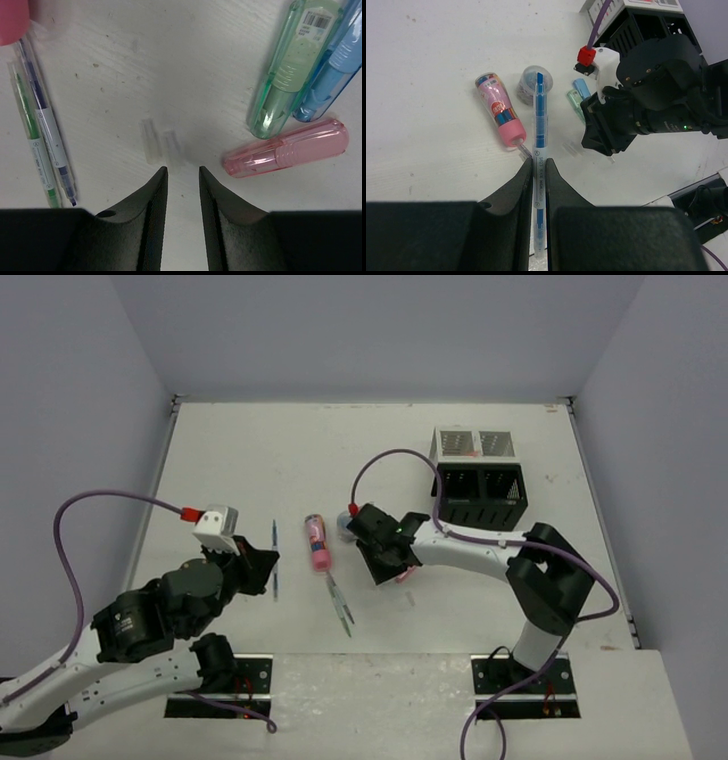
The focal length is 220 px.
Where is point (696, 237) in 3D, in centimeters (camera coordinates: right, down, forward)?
(2.1, 1.4, 3.1)

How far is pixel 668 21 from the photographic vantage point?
50.4cm

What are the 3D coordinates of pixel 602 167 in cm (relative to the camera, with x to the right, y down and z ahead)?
(10.9, 6.3, 45.9)

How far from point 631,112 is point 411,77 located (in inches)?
14.18

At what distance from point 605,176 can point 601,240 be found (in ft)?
1.447

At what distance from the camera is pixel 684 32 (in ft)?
1.699

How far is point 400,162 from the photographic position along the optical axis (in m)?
0.329

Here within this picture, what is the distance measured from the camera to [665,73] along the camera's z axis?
0.203 metres

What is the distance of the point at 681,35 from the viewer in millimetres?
201

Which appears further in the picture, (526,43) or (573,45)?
(573,45)

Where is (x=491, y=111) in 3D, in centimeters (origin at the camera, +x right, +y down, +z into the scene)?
(-10.1, -4.4, 37.6)

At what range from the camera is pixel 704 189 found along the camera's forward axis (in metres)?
0.512

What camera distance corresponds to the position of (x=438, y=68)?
1.292 ft

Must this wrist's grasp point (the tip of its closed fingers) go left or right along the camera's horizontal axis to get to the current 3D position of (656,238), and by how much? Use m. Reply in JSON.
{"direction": "right", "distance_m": 0.023}

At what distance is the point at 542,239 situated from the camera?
0.168 meters

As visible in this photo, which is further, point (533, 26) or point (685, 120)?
point (533, 26)

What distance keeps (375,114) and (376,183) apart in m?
0.106

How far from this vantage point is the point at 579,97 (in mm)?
475

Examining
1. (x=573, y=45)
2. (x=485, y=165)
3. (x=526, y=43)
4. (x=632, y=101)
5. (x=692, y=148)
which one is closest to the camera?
(x=632, y=101)

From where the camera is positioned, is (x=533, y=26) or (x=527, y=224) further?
(x=533, y=26)

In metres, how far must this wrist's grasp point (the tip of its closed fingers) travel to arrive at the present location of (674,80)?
0.160

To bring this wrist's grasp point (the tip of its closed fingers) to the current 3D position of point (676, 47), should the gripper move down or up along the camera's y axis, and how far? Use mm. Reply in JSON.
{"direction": "up", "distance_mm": 104}

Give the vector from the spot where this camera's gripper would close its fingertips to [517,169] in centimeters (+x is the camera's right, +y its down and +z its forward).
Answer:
(-5.1, 3.3, 24.3)

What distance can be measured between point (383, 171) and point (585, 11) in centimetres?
57.0

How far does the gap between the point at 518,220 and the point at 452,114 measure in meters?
0.345

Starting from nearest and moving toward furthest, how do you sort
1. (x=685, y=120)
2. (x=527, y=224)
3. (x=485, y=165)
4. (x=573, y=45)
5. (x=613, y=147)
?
1. (x=527, y=224)
2. (x=685, y=120)
3. (x=613, y=147)
4. (x=485, y=165)
5. (x=573, y=45)

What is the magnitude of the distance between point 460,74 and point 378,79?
0.125 m
